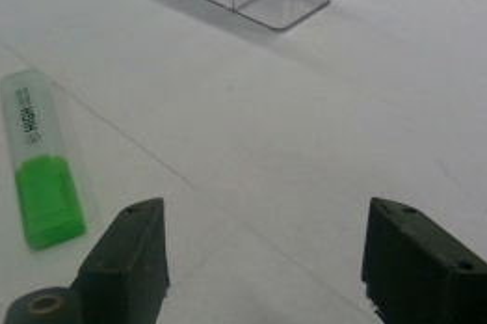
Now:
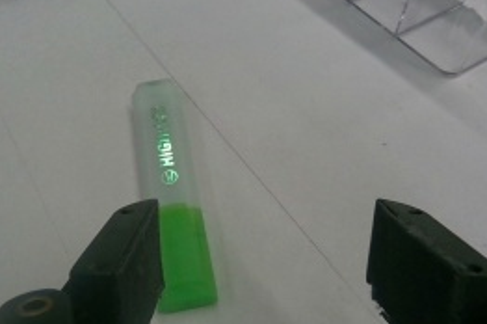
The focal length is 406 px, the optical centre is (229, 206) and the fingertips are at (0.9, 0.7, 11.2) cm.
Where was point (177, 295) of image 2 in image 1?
[40, 225]
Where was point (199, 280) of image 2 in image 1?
[63, 212]
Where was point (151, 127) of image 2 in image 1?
[16, 106]
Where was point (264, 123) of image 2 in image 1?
[126, 92]
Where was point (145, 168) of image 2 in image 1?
[14, 140]
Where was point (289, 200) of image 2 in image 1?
[150, 143]
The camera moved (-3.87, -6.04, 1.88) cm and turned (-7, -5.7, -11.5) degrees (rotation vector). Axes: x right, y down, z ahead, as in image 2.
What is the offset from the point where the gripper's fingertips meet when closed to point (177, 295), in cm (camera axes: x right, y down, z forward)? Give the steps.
Same point in image 1: (40, 225)
Lens distortion: small
Without the rotation = (40, 225) rotated by (7, 5.7, 11.5) degrees = (91, 143)
Parallax in y = 143 - 295 = -152 px
Pixels from centre = 143 - 206 = -63 px
Depth = (focal length * move down - pixels from centre * move ahead) / parallax = (406 * (-6.04) - (-63) * 1.88) / (-152) = (-2452.24 - (-118.44)) / (-152) = -2333.8 / (-152) = 15.4 cm
Right of the camera = (x - centre x) * depth / focal length = (177 - 229) * 15.4 / 406 = -2.0 cm
Down from the camera = (y - centre y) * depth / focal length = (295 - 206) * 15.4 / 406 = 3.4 cm
Offset = (right, down, depth) - fingertips = (-2.0, 3.4, 15.4) - (0.9, 0.7, 11.2) = (-2.9, 2.7, 4.2) cm
Is that point where the fingertips would close? no
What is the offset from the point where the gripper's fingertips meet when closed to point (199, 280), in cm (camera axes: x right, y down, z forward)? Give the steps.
Same point in image 1: (63, 212)
Lens distortion: small
Without the rotation = (63, 212) rotated by (7, 5.7, 11.5) degrees = (114, 135)
Parallax in y = 135 - 280 = -145 px
Pixels from centre = 135 - 206 = -71 px
Depth = (focal length * move down - pixels from centre * move ahead) / parallax = (406 * (-6.04) - (-71) * 1.88) / (-145) = (-2452.24 - (-133.48)) / (-145) = -2318.76 / (-145) = 16.0 cm
Right of the camera = (x - centre x) * depth / focal length = (199 - 229) * 16.0 / 406 = -1.2 cm
Down from the camera = (y - centre y) * depth / focal length = (280 - 206) * 16.0 / 406 = 2.9 cm
Offset = (right, down, depth) - fingertips = (-1.2, 2.9, 16.0) - (0.9, 0.7, 11.2) = (-2.1, 2.2, 4.8) cm
Is that point where the fingertips would close? no
